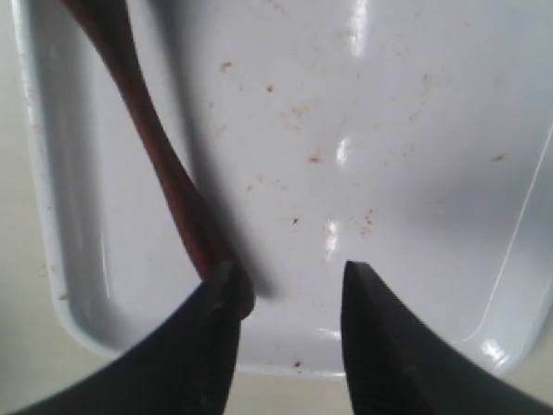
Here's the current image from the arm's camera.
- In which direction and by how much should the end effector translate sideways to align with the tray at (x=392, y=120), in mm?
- Right by 34 mm
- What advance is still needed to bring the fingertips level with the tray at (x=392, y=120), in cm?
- Roughly 4.8 cm
